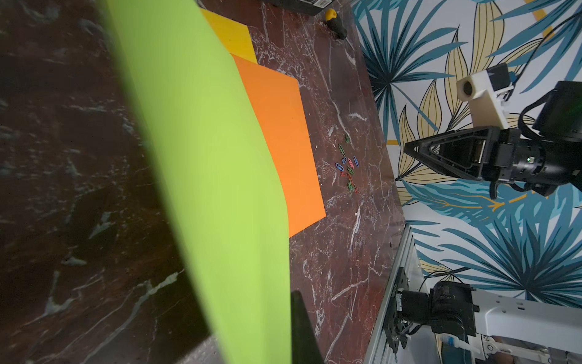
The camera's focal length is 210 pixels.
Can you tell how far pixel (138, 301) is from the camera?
13.9 centimetres
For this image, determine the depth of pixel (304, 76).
35.3 centimetres
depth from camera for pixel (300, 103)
32.9 centimetres
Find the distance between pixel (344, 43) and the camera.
53.2 centimetres
